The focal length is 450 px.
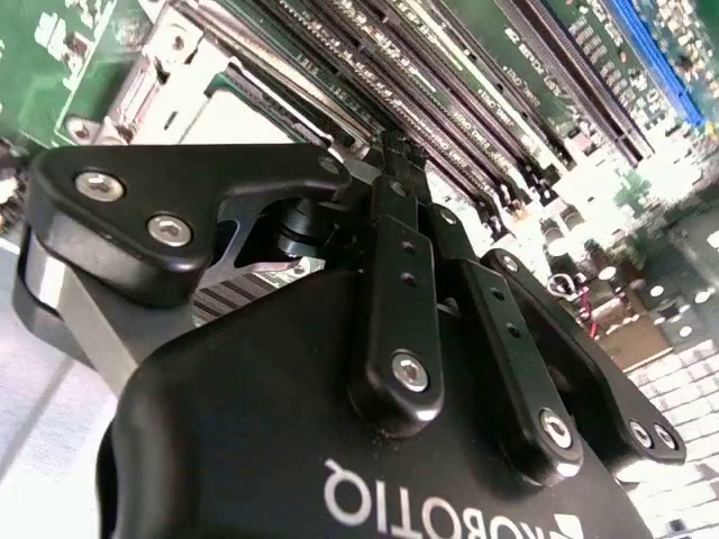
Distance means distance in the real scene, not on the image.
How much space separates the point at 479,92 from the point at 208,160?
0.294 feet

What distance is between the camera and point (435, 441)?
0.071 meters

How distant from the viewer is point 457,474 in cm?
6.9

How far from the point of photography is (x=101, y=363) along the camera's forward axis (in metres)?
0.073

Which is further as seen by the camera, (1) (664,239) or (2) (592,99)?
(1) (664,239)

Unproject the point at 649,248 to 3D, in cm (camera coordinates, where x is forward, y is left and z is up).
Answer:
(18.2, -12.1, 0.8)

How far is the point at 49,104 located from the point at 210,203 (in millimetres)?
103

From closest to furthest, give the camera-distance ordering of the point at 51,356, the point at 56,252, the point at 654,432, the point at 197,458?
1. the point at 197,458
2. the point at 56,252
3. the point at 654,432
4. the point at 51,356

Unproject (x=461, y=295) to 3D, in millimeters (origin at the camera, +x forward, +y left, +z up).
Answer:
(104, -24, -7)

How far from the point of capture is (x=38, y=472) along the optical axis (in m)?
0.143

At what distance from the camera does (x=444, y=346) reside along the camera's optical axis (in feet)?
0.302

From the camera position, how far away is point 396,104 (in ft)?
0.471

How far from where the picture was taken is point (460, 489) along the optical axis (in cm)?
6.7

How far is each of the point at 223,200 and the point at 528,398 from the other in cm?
6.9

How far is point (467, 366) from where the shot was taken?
9.0 centimetres

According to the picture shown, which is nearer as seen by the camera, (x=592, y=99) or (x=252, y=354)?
(x=252, y=354)

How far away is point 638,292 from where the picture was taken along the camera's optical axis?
0.184m

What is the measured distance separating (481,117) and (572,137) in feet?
0.110

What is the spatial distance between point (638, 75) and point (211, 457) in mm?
159

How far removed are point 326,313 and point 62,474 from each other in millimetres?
129

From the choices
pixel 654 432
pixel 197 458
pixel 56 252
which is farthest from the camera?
pixel 654 432

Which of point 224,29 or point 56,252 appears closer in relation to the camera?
point 56,252

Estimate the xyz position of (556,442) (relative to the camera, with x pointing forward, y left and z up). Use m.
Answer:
(0.073, -0.033, -0.029)
